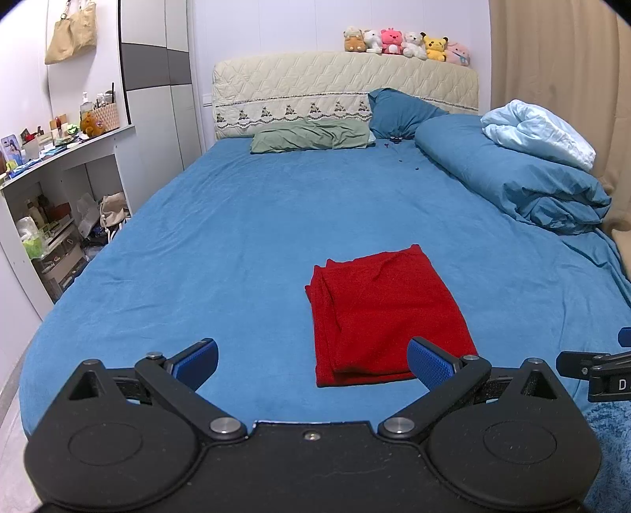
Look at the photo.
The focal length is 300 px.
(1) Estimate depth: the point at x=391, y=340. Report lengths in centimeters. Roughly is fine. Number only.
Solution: 40
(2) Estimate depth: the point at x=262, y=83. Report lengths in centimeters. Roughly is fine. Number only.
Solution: 157
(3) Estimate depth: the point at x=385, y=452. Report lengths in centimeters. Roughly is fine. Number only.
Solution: 5
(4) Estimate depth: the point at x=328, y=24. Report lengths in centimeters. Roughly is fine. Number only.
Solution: 142
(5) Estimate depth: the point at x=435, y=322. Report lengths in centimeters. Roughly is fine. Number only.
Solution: 42
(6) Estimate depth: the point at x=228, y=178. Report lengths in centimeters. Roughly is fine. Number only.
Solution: 108
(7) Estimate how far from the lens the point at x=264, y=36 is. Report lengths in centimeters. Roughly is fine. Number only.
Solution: 148
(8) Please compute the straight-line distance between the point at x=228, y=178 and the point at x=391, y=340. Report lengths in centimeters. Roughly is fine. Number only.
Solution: 94
